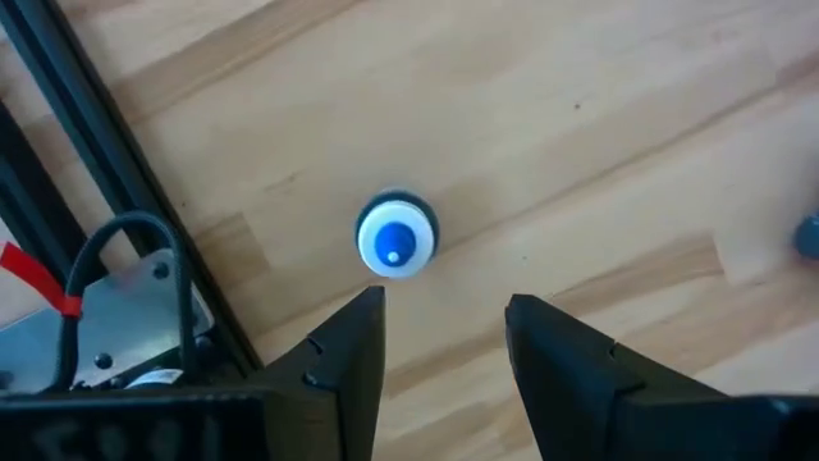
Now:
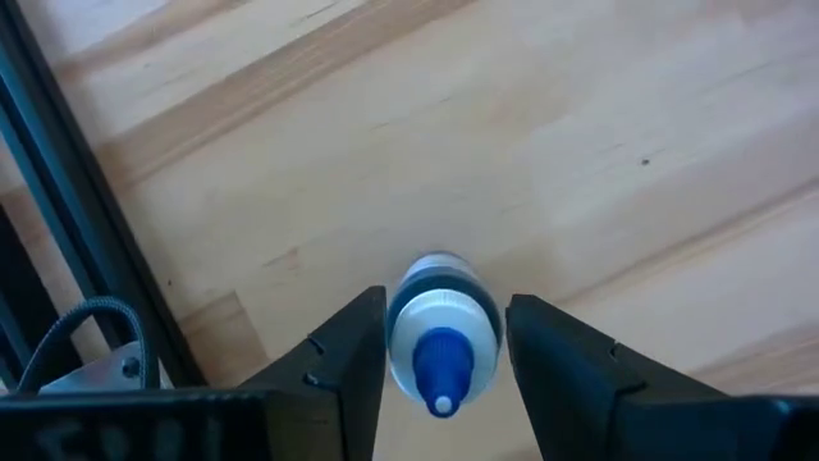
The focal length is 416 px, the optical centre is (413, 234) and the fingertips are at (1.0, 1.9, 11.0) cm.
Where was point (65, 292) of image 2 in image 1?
[93, 214]
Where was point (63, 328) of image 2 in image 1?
[96, 241]
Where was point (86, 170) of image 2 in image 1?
[105, 105]
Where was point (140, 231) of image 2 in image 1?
[153, 159]
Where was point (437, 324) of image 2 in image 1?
[393, 220]
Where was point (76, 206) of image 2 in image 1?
[103, 136]
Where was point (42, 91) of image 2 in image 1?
[60, 31]
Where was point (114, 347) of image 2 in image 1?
[143, 254]
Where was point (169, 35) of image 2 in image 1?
out of view
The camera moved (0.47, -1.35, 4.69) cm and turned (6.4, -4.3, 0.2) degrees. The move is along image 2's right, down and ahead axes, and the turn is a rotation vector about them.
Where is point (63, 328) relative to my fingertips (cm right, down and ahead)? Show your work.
In image 1: (96, 241)
Lens distortion: small
Corrected for the turn = (96, 241) rotated by (-6.4, 4.3, -0.2) degrees = (141, 287)
Disparity in x = 141 - 63 = 78 px
Pixels from centre = 141 - 413 = -272 px
Depth = (focal length * move right - pixels from centre * move ahead) / disparity = (416 * 0.47 - (-272) * 4.69) / 78 = (195.52 - (-1275.68)) / 78 = 1471.2 / 78 = 18.9 cm
Right of the camera ~ -16.1 cm
Down from the camera ~ 4.4 cm
Offset = (right, down, depth) - fingertips = (-16.1, 4.4, 18.9) - (1.0, 1.9, 11.0) = (-17.1, 2.5, 7.9) cm
Would closing now pinch that exact spot? no
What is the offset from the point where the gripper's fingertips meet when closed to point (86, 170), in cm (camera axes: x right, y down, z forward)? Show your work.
In image 1: (105, 105)
Lens distortion: small
Corrected for the turn = (105, 105) rotated by (-6.4, 4.3, -0.2) degrees = (158, 160)
Disparity in x = 158 - 86 = 72 px
Pixels from centre = 158 - 413 = -255 px
Depth = (focal length * move right - pixels from centre * move ahead) / disparity = (416 * 0.47 - (-255) * 4.69) / 72 = (195.52 - (-1195.95)) / 72 = 1391.47 / 72 = 19.3 cm
Right of the camera ~ -15.4 cm
Down from the camera ~ -3.0 cm
Offset = (right, down, depth) - fingertips = (-15.4, -3.0, 19.3) - (1.0, 1.9, 11.0) = (-16.4, -4.9, 8.3) cm
Would closing now pinch that exact spot? no
